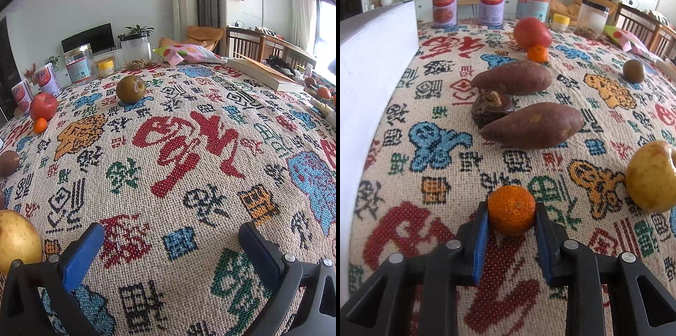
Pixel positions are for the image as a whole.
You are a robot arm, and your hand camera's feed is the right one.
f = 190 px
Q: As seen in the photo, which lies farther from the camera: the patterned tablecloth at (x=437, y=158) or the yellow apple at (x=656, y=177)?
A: the patterned tablecloth
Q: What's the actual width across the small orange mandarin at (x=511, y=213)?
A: 2.7 centimetres
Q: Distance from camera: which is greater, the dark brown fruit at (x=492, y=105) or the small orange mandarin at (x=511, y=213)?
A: the dark brown fruit
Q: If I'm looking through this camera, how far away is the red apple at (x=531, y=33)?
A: 26.0 centimetres
